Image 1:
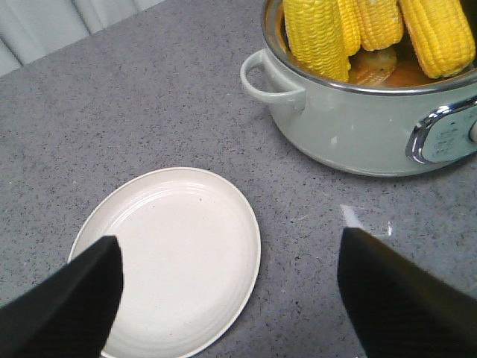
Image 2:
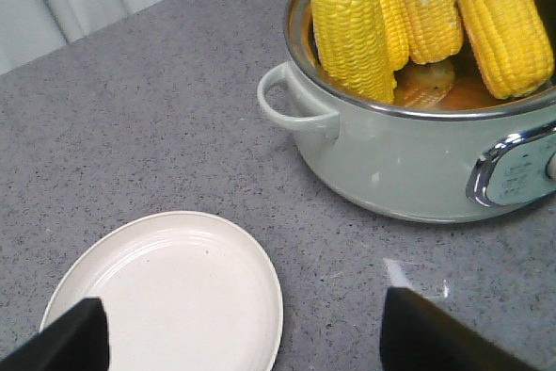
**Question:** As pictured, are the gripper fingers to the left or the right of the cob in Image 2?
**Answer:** Left.

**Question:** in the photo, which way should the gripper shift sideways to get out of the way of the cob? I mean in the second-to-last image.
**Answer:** Left.

